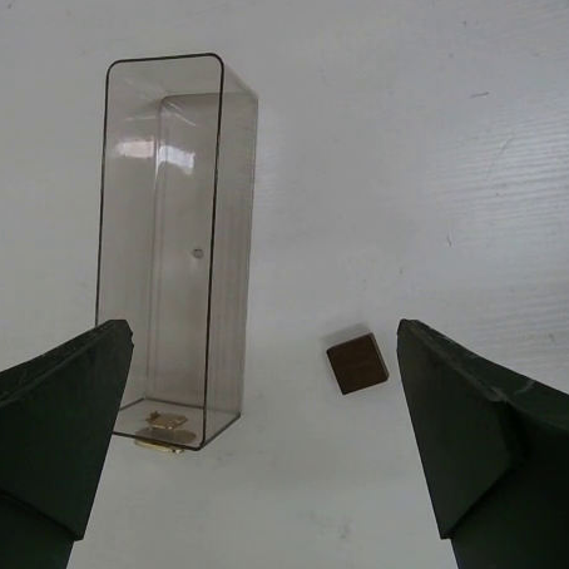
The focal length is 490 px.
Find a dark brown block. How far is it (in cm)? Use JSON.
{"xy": [357, 364], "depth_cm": 30.2}
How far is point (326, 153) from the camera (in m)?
0.32
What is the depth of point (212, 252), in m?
0.28
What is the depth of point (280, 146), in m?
0.33
